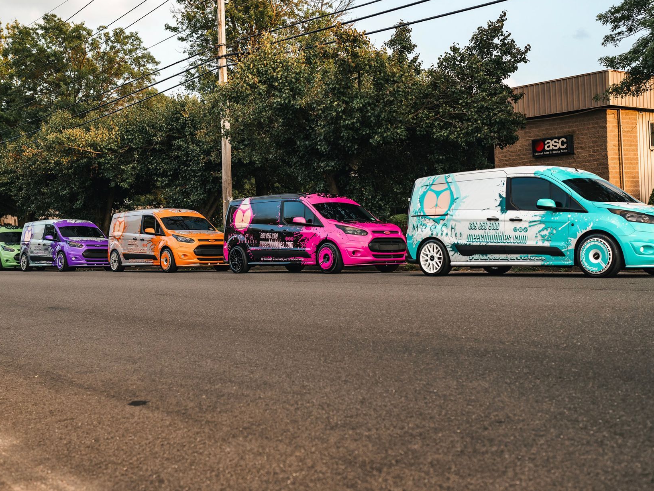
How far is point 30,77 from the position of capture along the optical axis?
5730cm

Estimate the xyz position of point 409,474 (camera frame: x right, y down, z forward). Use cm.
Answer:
(40, 110, 343)

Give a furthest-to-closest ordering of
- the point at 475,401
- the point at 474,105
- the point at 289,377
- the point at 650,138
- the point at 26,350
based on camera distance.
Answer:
the point at 650,138, the point at 474,105, the point at 26,350, the point at 289,377, the point at 475,401

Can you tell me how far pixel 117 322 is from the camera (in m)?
9.35

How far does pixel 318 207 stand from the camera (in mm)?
17984

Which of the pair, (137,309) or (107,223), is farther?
(107,223)

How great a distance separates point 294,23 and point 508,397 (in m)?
20.7

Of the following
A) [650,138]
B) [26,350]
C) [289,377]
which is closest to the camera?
[289,377]

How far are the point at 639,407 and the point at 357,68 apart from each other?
16108 mm

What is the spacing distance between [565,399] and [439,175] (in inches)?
435

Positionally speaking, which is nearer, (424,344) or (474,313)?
(424,344)

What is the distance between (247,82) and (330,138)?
3432 millimetres

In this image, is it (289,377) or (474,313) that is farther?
(474,313)

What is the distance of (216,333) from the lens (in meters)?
7.91

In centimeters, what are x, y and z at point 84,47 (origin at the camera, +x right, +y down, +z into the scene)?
(-1935, -1585, 5747)

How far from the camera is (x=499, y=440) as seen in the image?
3.79 meters

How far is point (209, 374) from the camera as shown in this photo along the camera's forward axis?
19.3 feet

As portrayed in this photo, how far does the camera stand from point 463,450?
12.1 feet

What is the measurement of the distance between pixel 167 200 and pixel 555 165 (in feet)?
53.3

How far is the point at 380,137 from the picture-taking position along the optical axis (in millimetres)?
18804

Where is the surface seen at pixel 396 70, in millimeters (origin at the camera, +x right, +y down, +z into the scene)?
(1898, -4803, 19527)

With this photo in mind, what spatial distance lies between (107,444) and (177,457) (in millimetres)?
601

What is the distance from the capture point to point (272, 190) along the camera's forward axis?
3051 centimetres
